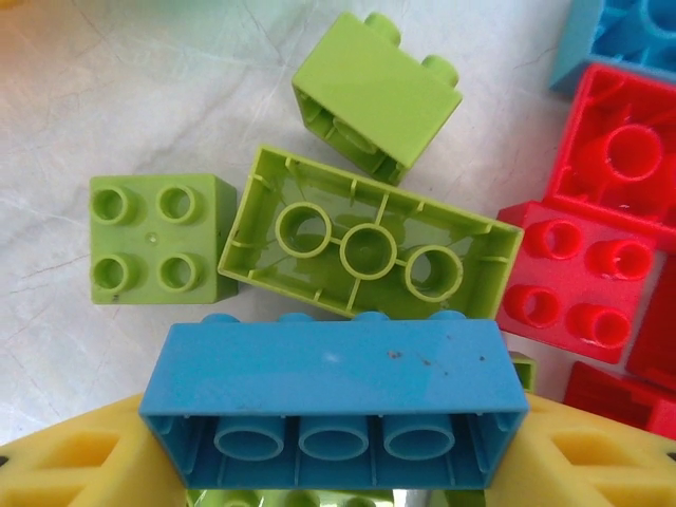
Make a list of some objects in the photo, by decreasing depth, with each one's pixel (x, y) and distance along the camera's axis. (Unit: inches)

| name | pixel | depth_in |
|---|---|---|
| green toy brick | [470, 241] | 4.5 |
| red toy brick | [652, 358] | 4.2 |
| green toy brick | [525, 367] | 4.1 |
| green toy brick | [155, 239] | 3.9 |
| red toy brick | [615, 166] | 3.9 |
| red toy brick | [576, 283] | 3.8 |
| red toy brick | [635, 402] | 3.6 |
| green toy brick | [377, 106] | 3.4 |

